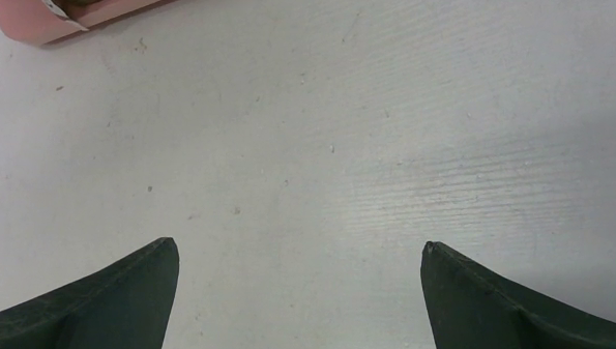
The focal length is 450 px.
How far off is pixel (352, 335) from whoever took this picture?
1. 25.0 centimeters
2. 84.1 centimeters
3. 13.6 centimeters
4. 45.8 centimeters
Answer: 1. 25.0 centimeters
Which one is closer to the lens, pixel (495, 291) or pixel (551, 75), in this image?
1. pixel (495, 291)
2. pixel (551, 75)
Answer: 1. pixel (495, 291)
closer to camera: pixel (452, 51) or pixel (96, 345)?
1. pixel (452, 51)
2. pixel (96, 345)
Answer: 2. pixel (96, 345)
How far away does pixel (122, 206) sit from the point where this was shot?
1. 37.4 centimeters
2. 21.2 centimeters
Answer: 1. 37.4 centimeters
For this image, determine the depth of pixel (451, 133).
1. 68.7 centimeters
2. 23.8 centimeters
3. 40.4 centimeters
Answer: 2. 23.8 centimeters
